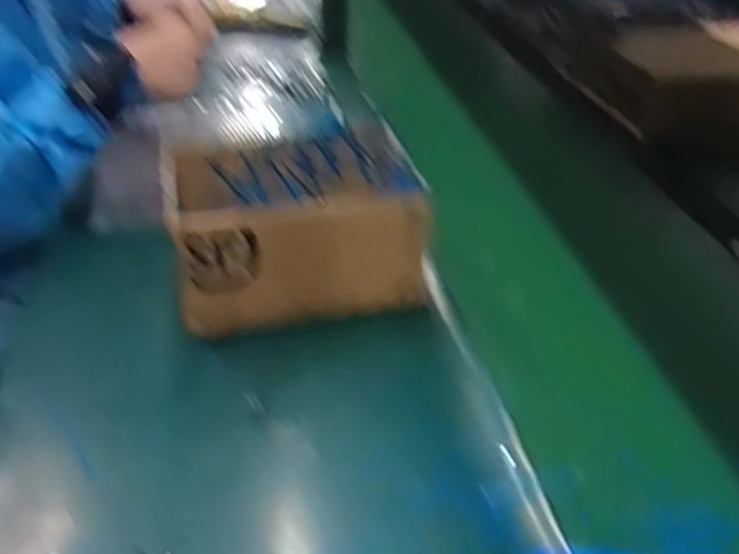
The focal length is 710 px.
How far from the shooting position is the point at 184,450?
18.40 inches

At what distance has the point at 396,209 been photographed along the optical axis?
1.727 feet

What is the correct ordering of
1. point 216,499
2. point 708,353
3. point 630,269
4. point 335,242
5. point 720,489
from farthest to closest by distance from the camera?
point 630,269 → point 708,353 → point 720,489 → point 335,242 → point 216,499

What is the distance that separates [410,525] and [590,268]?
0.56 m

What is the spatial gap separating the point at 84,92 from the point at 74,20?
0.38 meters

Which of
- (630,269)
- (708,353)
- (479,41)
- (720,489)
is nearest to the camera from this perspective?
(720,489)

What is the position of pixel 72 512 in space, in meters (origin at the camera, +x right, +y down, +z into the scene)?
(-0.176, 0.140, 0.421)

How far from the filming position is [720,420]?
69.4 cm

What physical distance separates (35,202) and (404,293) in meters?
0.36

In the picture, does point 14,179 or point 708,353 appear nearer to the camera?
point 14,179

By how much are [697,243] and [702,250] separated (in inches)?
0.46

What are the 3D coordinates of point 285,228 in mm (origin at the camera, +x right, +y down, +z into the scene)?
(-61, -35, 517)

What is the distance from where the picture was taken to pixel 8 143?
0.64 metres

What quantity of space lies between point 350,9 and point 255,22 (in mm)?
196

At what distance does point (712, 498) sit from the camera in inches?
24.72

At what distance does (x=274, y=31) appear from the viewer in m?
1.21

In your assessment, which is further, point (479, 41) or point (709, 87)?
point (479, 41)

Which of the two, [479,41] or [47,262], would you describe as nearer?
[47,262]

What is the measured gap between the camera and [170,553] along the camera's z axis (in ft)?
1.31

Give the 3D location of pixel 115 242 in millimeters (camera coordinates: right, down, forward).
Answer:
(-242, -33, 679)

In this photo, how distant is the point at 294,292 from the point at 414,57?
0.81 meters

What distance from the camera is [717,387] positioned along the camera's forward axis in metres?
0.71

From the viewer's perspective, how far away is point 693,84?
0.91 metres
